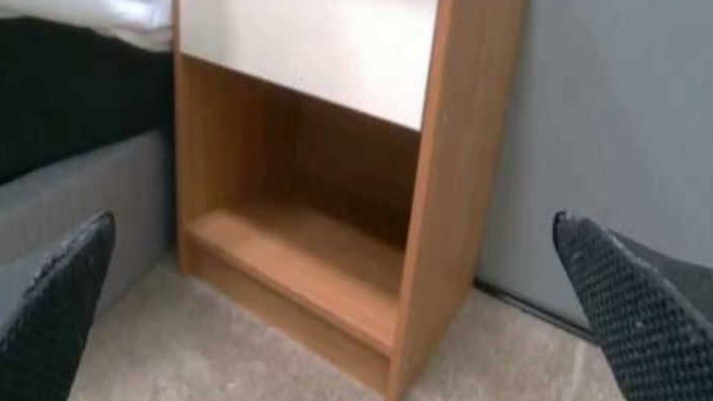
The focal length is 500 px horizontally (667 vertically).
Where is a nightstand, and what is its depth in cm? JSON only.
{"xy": [347, 27], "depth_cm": 54.1}
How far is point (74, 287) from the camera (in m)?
0.100
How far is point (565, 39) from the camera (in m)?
0.679
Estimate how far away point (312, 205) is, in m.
0.879
